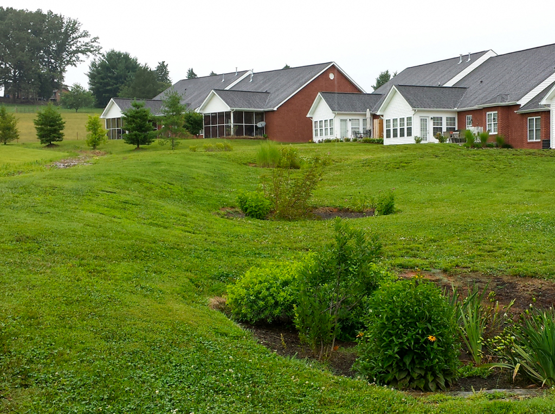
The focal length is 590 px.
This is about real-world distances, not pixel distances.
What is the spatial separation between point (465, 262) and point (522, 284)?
144 cm

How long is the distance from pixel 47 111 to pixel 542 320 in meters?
44.1

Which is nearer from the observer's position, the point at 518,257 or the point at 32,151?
the point at 518,257

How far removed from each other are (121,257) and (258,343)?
316 centimetres

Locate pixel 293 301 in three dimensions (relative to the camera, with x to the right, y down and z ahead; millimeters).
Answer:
(196, 1158, 7211)

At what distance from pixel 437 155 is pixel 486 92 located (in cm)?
1338

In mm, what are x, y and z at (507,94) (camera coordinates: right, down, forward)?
(14359, -7035, 36844)

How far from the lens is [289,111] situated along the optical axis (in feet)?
162

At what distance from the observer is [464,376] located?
5.82m

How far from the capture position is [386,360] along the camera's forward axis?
559cm

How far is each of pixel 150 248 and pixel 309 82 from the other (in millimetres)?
42259

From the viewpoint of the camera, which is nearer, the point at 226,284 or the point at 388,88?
the point at 226,284

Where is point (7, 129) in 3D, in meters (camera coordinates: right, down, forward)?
(-20.64, -5.90, 45.00)

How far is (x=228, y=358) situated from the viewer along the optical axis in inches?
216

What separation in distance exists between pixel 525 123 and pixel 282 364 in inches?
1329

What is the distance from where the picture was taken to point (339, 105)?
149 feet

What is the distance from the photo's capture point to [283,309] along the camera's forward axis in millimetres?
7266

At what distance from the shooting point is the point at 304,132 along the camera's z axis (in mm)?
50156

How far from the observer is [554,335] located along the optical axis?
5445 millimetres

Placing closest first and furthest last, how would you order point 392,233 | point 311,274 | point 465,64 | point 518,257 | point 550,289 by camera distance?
1. point 311,274
2. point 550,289
3. point 518,257
4. point 392,233
5. point 465,64

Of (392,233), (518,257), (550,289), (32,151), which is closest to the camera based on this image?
(550,289)

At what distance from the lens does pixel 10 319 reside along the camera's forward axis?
5539mm

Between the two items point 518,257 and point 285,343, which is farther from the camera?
point 518,257
